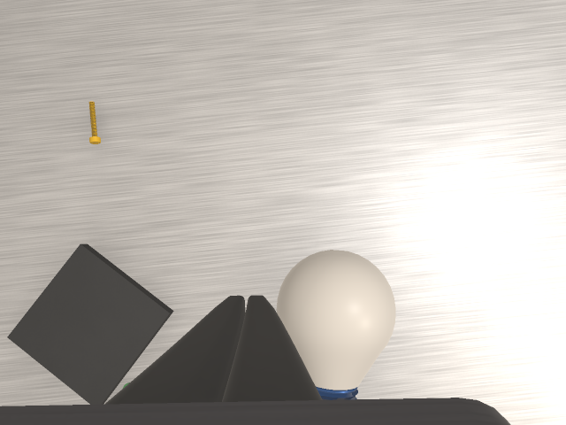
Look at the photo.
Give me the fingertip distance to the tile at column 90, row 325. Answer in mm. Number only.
118

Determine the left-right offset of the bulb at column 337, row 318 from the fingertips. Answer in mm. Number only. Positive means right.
+34

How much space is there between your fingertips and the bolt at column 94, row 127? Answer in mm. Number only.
151

